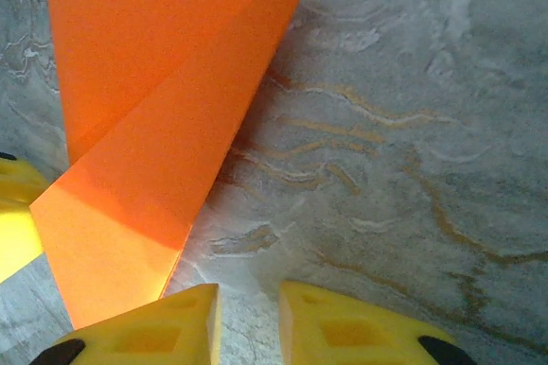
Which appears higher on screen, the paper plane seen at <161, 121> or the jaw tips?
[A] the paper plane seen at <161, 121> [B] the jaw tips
[A] the paper plane seen at <161, 121>
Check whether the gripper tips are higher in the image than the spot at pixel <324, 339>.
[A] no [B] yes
[B] yes
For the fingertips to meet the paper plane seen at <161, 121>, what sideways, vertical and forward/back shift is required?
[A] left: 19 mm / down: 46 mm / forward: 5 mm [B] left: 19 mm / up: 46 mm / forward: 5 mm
[B] left: 19 mm / up: 46 mm / forward: 5 mm
